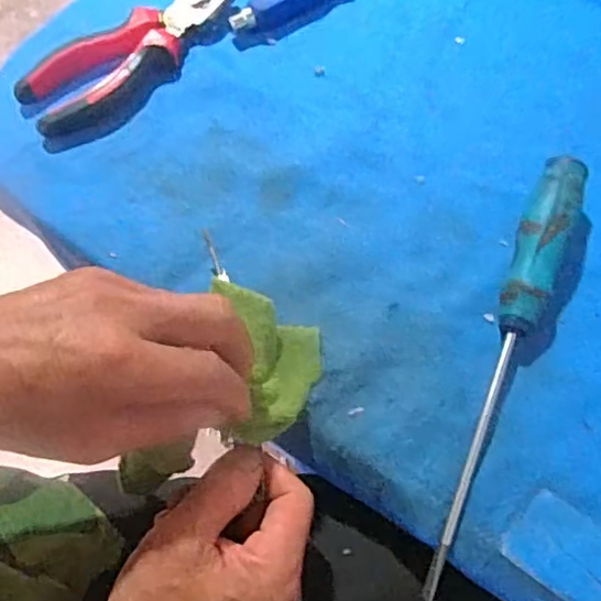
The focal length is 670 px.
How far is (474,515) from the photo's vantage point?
325 millimetres

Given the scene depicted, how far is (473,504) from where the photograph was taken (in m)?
0.327

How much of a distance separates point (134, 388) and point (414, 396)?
0.154 metres

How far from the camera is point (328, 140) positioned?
438 millimetres

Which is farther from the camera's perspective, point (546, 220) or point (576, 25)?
point (576, 25)

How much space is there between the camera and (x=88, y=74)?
455mm

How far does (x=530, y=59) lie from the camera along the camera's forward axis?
0.464 m

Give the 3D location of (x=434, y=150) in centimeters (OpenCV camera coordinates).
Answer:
(8.6, -9.3, 43.6)

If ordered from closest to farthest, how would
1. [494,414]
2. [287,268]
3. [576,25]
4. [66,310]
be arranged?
[66,310]
[494,414]
[287,268]
[576,25]

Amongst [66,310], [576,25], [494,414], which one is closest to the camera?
[66,310]

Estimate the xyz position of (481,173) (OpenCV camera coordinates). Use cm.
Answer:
(11.3, -7.6, 42.3)

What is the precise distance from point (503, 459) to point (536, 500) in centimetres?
2.6

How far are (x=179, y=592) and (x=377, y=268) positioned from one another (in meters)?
0.207

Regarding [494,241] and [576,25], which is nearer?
[494,241]

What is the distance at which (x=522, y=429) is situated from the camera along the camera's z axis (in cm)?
34.5

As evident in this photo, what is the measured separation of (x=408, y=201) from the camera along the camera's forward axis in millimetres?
417

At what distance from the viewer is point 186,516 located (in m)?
0.307

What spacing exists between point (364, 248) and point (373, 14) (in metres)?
0.186

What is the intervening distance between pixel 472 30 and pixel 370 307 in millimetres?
227

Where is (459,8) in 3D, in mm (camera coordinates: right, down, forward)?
(112, -200, 488)

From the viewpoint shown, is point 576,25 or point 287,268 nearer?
point 287,268

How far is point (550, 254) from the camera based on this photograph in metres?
0.366

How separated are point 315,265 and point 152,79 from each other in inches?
6.75
